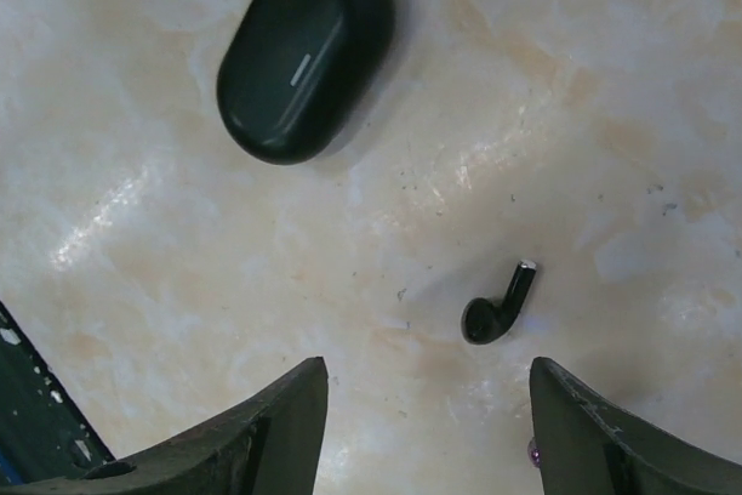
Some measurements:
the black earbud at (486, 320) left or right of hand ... Right.
